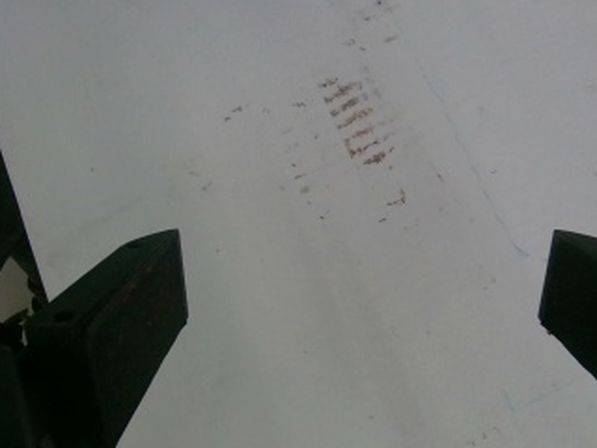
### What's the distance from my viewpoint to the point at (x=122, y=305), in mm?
approx. 70 millimeters

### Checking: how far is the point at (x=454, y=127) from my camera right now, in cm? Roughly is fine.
approx. 29 centimeters

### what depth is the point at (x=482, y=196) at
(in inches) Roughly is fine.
approx. 11 inches

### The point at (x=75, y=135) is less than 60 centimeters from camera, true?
yes

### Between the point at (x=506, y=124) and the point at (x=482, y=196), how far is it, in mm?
approx. 59 millimeters

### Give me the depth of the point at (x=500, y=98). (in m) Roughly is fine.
approx. 0.29 meters

